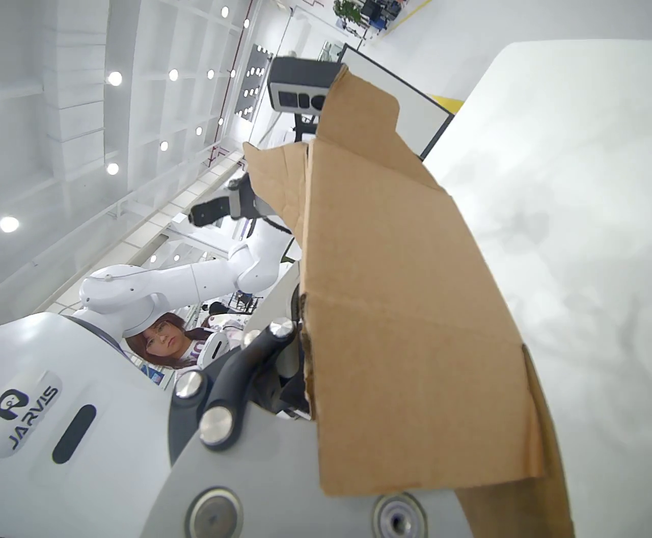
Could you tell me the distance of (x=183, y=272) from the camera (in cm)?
50.2

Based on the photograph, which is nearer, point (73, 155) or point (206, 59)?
point (73, 155)

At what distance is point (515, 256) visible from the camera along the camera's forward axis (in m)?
0.269

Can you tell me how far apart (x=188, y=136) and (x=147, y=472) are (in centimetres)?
686.8

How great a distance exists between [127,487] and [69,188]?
5422 mm

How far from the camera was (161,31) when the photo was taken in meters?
3.728

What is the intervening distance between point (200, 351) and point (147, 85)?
17.535ft

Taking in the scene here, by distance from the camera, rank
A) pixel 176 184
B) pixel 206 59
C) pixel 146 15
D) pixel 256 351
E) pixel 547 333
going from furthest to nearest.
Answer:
pixel 176 184, pixel 206 59, pixel 146 15, pixel 547 333, pixel 256 351

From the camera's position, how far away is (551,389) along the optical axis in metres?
0.191

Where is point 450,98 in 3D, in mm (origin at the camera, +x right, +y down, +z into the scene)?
(719, -869, 1287)

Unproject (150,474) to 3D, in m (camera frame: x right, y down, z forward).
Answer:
(-0.241, 0.312, 0.311)

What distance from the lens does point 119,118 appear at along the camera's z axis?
4036mm

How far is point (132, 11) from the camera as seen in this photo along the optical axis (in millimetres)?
3161

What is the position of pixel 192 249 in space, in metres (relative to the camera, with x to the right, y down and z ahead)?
(-3.213, -0.154, 6.032)

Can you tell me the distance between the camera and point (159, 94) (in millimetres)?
4397

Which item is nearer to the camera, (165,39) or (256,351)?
(256,351)

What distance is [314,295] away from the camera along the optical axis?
0.060m

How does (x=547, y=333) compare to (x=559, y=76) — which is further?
(x=559, y=76)

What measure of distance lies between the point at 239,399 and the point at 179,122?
6.710 m

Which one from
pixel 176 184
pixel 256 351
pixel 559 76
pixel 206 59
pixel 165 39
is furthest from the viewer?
pixel 176 184

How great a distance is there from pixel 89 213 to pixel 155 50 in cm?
310.7

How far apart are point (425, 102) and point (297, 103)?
1243 millimetres

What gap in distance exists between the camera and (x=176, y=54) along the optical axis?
422.1 cm
